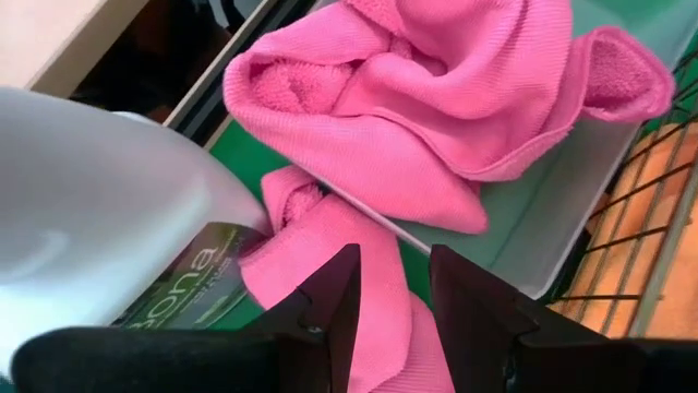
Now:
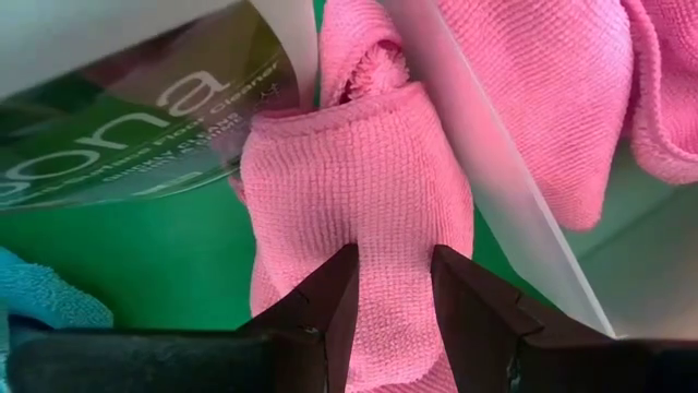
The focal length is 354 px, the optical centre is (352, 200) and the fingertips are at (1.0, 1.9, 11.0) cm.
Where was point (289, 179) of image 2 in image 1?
[265, 279]
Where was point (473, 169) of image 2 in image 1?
[382, 224]
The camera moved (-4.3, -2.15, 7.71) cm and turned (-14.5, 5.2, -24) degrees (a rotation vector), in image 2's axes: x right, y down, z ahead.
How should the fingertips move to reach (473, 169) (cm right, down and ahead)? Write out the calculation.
Same point in image 1: (382, 224)
Lens distortion: small
Corrected for the turn = (382, 224) rotated by (14.5, -5.2, 24) degrees = (357, 140)
Parallax in x = 357 - 473 = -116 px
Pixels from centre = 357 - 352 = 5 px
Depth = (focal length × move right - pixels from centre × move ahead) / parallax = (354 × (-4.3) - 5 × 7.71) / (-116) = (-1522.2 - 38.55) / (-116) = -1560.75 / (-116) = 13.5 cm
Right of the camera = (x - centre x) × depth / focal length = (473 - 352) × 13.5 / 354 = 4.6 cm
Down from the camera = (y - centre y) × depth / focal length = (169 - 200) × 13.5 / 354 = -1.2 cm
From the fingertips = (right, down, depth) - fingertips = (4.6, -1.2, 13.5) - (1.0, 1.9, 11.0) = (3.6, -3.1, 2.5) cm
Would the fingertips close on that exact spot? no
